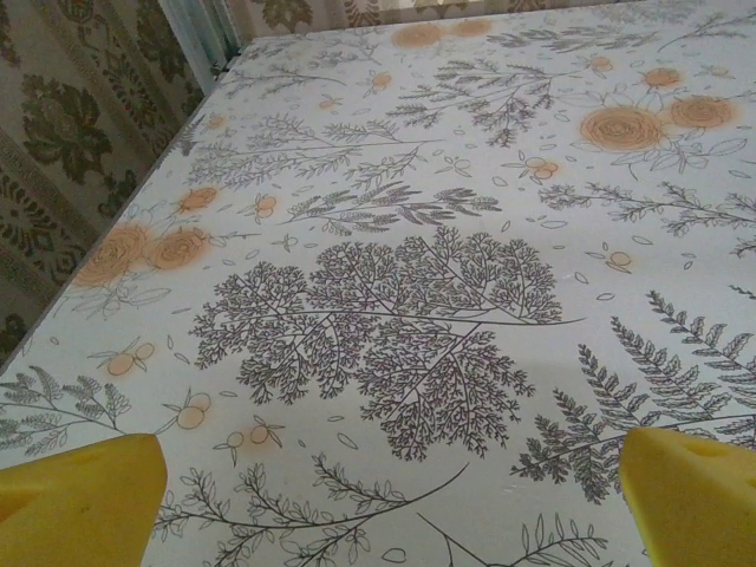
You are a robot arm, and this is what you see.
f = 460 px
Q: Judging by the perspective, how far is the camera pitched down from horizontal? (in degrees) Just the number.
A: 50
